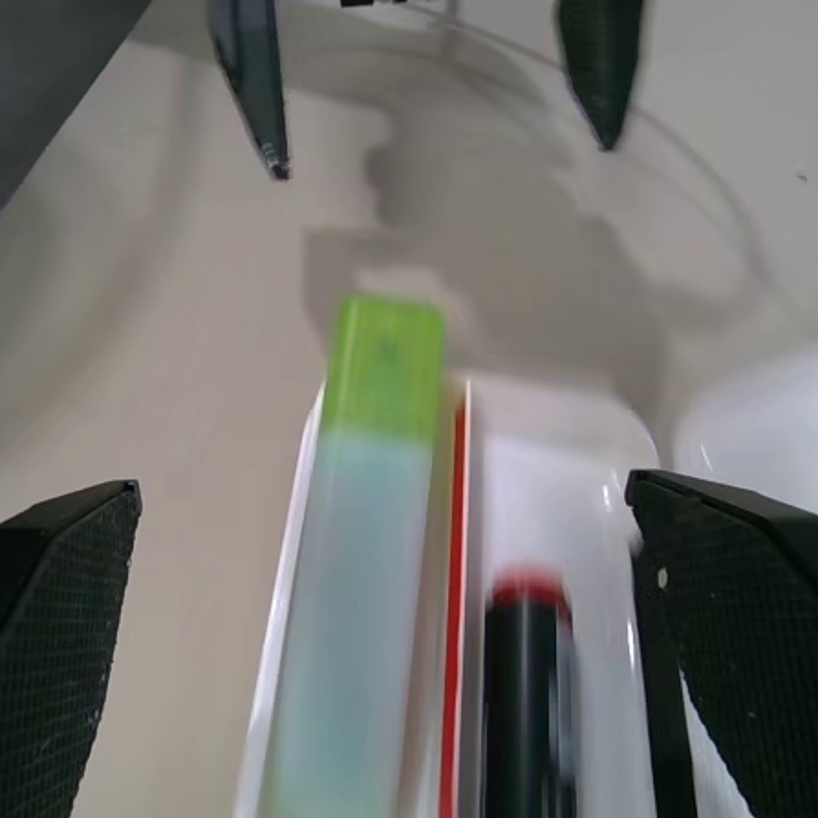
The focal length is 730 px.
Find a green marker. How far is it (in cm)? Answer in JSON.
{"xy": [335, 754], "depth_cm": 15.0}
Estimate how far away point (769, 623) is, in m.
0.071
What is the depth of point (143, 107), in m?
0.273
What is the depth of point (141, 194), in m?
0.249
